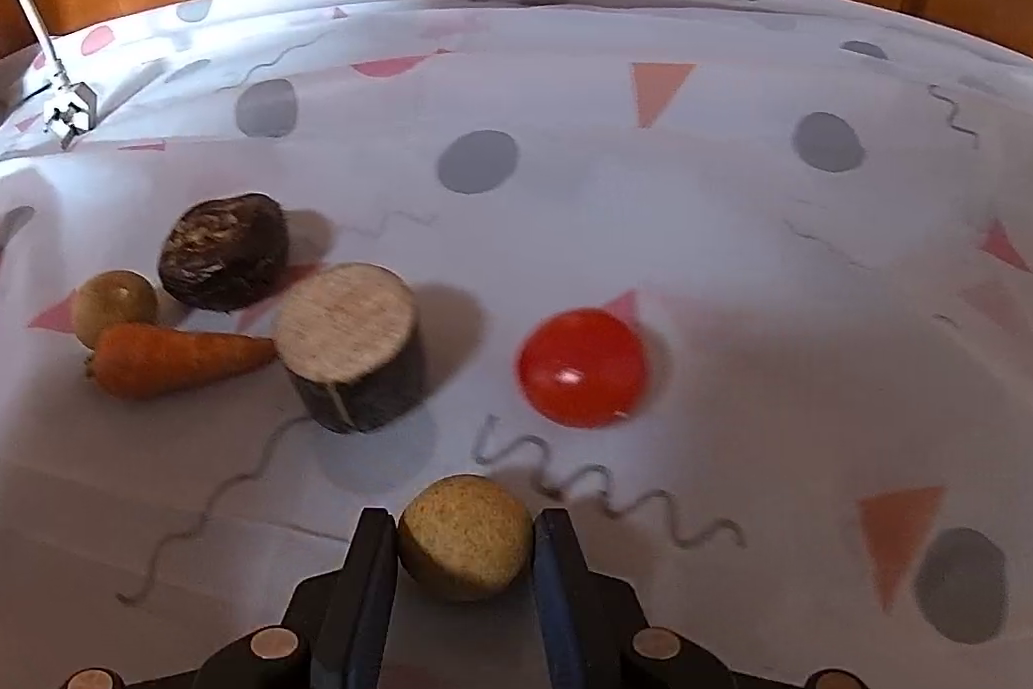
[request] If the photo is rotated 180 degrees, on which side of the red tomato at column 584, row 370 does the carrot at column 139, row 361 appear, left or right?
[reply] Right
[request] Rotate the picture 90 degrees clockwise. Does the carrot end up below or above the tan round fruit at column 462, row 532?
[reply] Above
